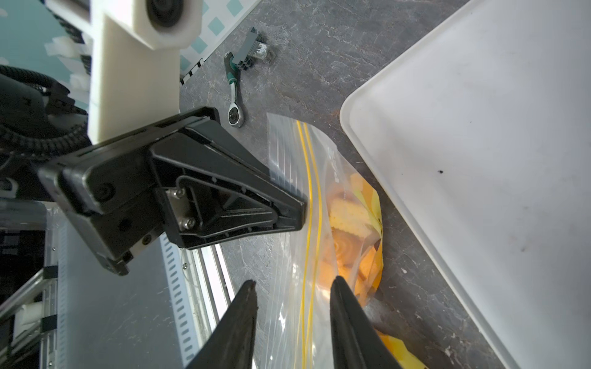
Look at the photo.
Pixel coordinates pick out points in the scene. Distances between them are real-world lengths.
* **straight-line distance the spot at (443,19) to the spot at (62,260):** 91.2 centimetres
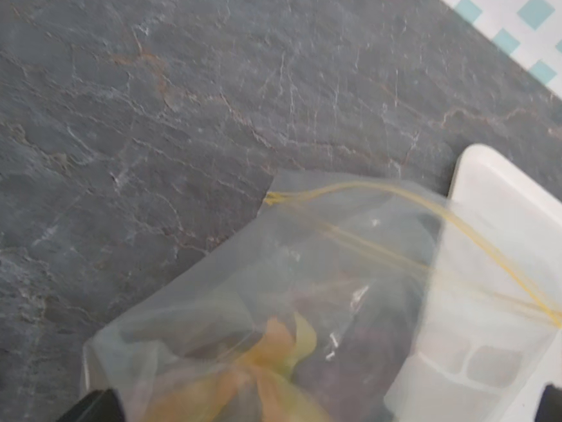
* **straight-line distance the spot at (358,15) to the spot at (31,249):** 30.7 centimetres
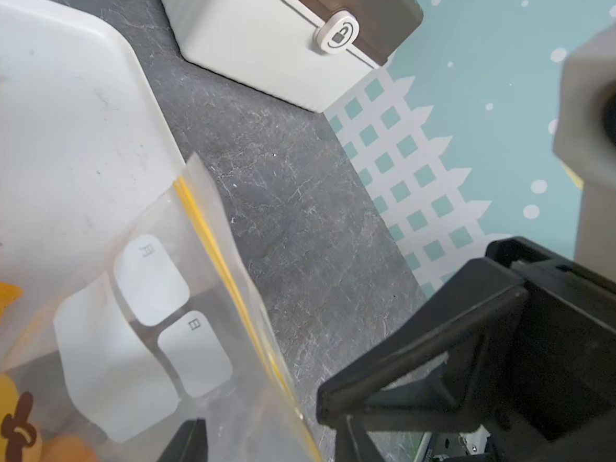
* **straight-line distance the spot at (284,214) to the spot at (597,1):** 50.1 centimetres
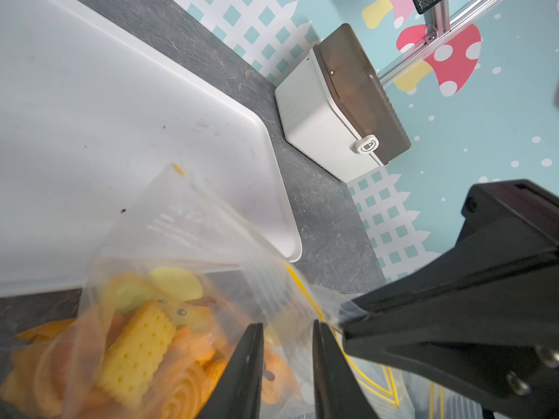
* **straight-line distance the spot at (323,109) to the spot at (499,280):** 43.8 centimetres
